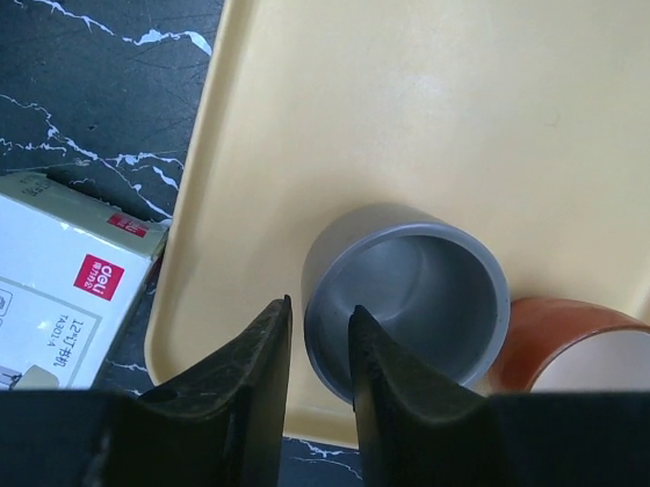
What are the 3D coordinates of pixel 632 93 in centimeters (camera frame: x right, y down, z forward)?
(12.4, -6.1, 18.3)

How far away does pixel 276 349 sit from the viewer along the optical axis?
0.352ft

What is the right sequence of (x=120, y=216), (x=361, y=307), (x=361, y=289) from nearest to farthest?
(x=361, y=307), (x=120, y=216), (x=361, y=289)

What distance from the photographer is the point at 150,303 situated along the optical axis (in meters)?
0.185

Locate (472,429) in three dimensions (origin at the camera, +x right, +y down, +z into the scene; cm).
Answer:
(1.1, 1.4, 3.4)

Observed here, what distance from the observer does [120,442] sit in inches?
1.40

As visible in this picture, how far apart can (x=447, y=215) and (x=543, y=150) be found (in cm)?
4.7

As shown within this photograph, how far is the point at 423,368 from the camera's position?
0.089 metres

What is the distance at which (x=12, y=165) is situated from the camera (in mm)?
165

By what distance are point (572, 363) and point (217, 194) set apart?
5.52 inches

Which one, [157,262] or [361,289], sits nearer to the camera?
[157,262]

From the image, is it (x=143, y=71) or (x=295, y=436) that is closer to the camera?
(x=143, y=71)

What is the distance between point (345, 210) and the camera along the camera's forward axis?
18.2 centimetres

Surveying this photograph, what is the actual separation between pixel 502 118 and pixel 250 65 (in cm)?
9.9

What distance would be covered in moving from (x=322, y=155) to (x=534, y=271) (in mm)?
108

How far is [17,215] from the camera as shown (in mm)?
136

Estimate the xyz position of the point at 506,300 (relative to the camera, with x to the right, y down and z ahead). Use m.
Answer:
(0.058, 0.018, 0.144)

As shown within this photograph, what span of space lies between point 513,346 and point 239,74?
142 mm

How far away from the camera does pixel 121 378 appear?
195 millimetres

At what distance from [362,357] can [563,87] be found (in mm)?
146

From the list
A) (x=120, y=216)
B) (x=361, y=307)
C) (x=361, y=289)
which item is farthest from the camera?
(x=361, y=289)

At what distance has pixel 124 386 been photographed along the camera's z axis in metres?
0.196

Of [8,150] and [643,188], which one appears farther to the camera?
[643,188]
